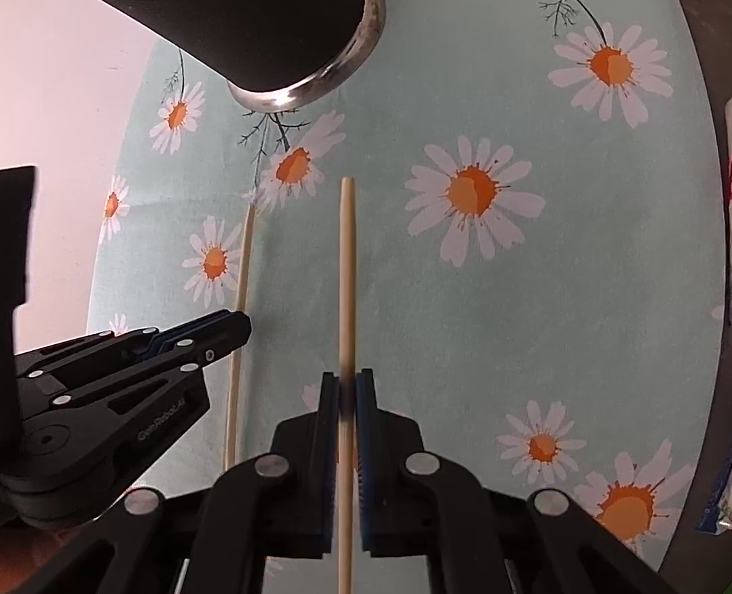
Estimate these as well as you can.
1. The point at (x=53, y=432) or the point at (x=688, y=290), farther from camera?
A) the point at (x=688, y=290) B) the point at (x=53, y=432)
A
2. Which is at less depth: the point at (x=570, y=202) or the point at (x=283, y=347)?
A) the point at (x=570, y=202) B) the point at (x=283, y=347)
A
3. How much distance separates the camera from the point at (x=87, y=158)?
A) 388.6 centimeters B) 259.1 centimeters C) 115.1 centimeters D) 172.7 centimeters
C
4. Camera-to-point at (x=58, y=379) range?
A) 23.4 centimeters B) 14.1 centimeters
B
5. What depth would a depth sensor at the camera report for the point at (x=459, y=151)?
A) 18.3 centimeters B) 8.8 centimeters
A
